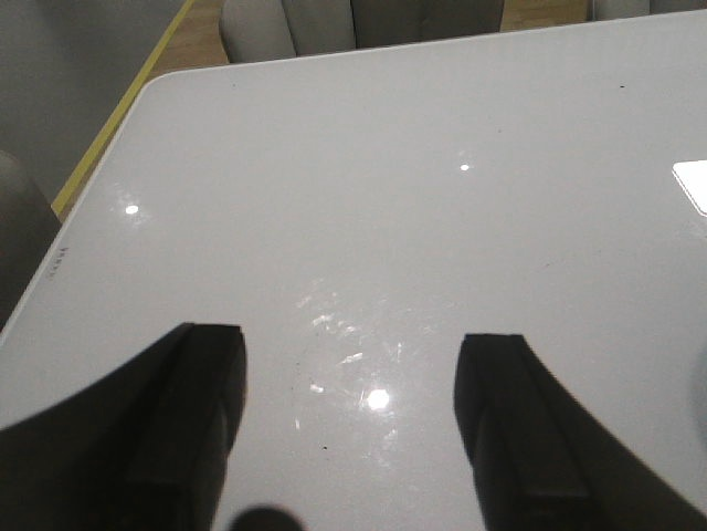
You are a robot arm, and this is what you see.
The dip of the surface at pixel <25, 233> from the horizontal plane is 79°.
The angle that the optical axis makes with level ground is 46°.
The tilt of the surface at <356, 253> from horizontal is 0°.
